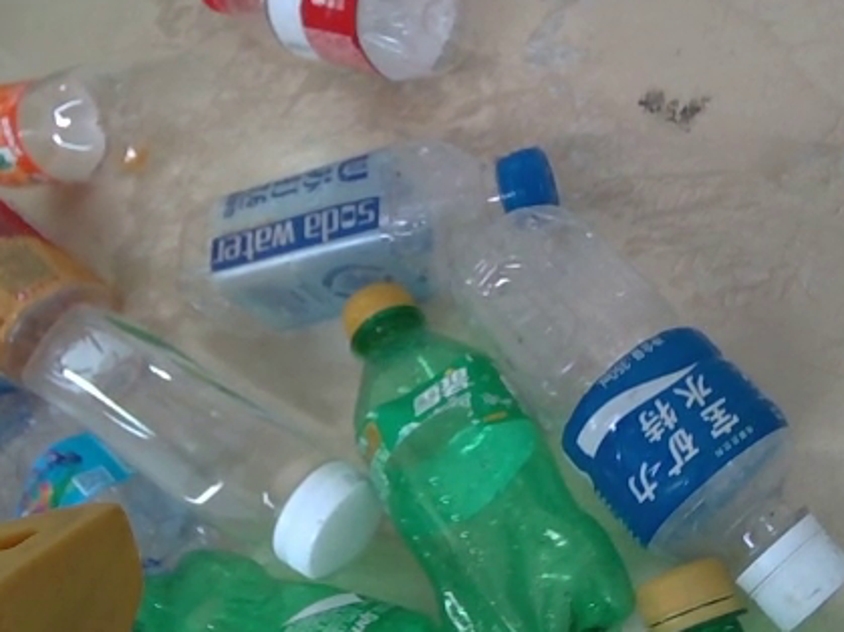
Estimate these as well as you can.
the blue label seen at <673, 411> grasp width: 6 centimeters
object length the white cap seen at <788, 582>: 3 centimeters
